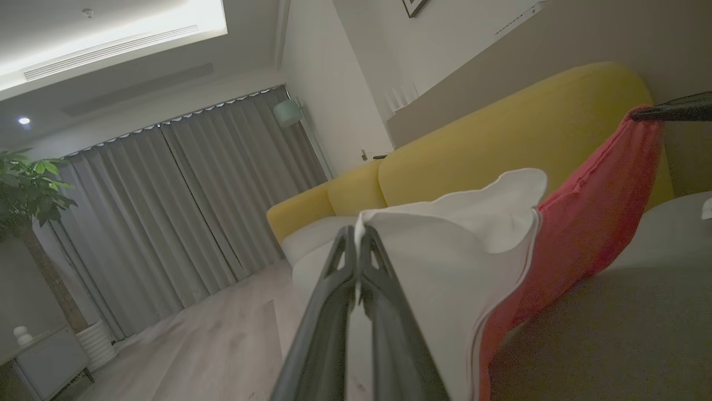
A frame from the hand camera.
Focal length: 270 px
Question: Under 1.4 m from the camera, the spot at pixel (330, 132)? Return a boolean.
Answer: false

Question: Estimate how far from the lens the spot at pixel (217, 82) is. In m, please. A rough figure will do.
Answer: It's about 3.20 m away.

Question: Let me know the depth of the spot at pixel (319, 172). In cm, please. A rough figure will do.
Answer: Close to 363 cm.

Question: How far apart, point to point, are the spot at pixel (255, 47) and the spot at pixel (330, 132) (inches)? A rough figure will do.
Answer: Looks like 51 in.

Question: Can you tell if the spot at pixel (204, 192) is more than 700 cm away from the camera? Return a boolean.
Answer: false

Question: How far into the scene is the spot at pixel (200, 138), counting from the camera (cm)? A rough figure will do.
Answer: Around 317 cm.

